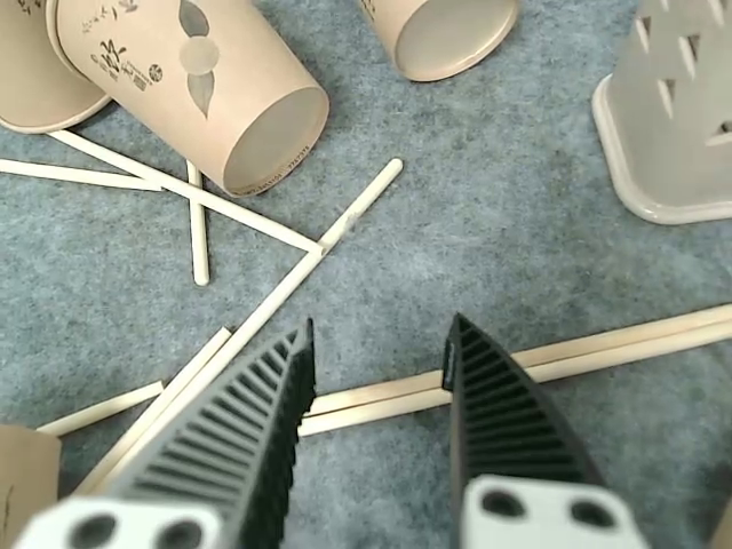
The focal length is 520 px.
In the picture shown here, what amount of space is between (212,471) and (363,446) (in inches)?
3.65

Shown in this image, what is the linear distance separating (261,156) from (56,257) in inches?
3.91

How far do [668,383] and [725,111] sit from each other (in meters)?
0.084

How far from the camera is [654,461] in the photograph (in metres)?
0.159

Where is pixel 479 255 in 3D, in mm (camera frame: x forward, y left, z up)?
(193, -43, 8)

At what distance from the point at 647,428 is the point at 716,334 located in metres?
0.039

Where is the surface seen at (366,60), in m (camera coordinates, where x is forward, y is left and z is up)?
(0.237, -0.001, 0.099)

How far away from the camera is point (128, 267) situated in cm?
20.9

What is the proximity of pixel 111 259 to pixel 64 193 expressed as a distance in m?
0.043

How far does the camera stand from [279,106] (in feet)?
0.575

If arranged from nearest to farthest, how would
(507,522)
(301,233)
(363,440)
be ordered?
1. (507,522)
2. (363,440)
3. (301,233)

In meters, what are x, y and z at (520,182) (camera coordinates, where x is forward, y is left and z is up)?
(0.203, -0.061, 0.037)

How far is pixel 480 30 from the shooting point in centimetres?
21.5

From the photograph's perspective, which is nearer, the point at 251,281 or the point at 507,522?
the point at 507,522

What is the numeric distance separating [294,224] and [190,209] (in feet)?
0.144

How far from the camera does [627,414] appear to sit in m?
0.165

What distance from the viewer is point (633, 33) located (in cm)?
17.5

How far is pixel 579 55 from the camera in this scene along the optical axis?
0.223 metres

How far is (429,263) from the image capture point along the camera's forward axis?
0.194 meters

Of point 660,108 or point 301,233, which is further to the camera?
point 301,233

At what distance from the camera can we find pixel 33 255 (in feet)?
0.710

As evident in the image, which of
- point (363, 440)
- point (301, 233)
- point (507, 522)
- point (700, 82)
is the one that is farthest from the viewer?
point (301, 233)

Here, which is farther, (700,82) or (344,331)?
(344,331)
